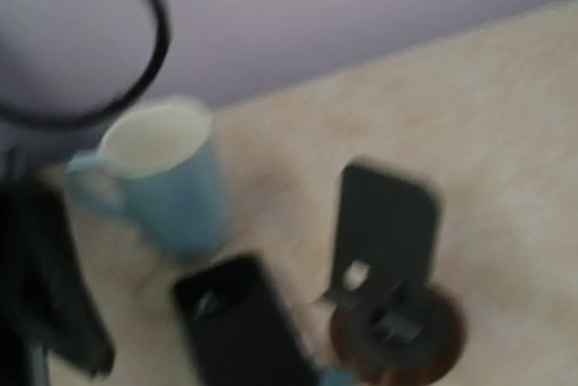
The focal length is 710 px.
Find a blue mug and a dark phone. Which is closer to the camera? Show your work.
Blue mug: at (155, 153), depth ≈ 54.6 cm
Dark phone: at (259, 381), depth ≈ 44.2 cm
Depths: 44.2 < 54.6
Closer: dark phone
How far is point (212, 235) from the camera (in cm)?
54.3
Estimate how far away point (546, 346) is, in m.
0.450
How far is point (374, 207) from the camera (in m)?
0.411
